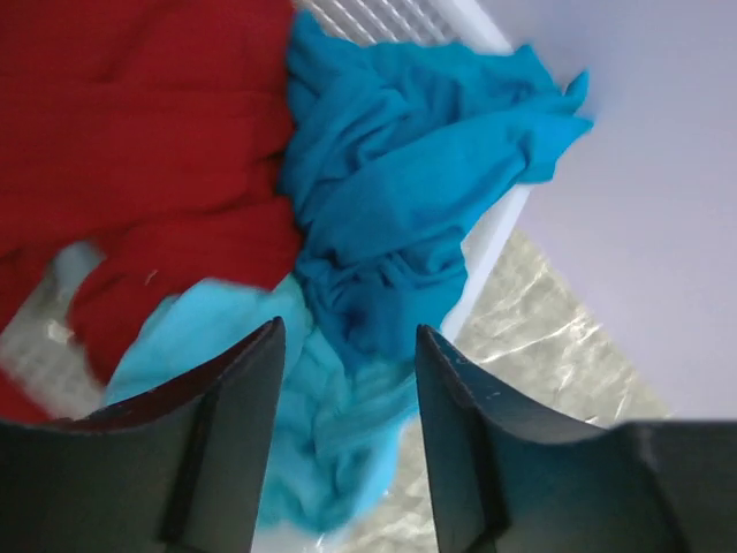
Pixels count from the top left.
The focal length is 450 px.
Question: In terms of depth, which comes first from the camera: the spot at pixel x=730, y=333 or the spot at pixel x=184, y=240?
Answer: spot at pixel x=184, y=240

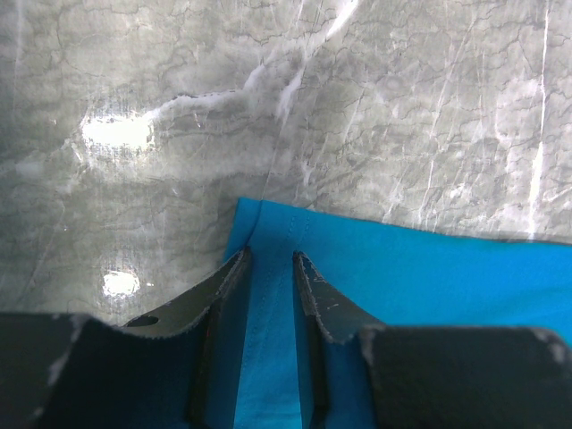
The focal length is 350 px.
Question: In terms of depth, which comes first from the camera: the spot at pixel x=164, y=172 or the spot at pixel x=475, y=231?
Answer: spot at pixel x=164, y=172

